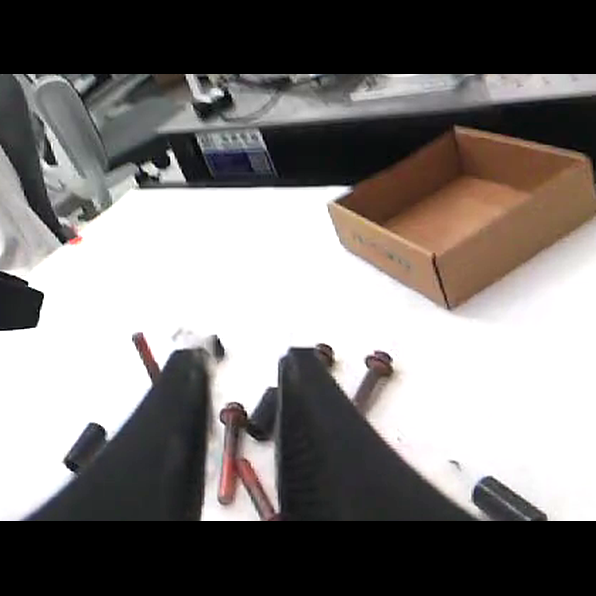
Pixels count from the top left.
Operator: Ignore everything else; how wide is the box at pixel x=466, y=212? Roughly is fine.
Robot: Roughly 0.17 m
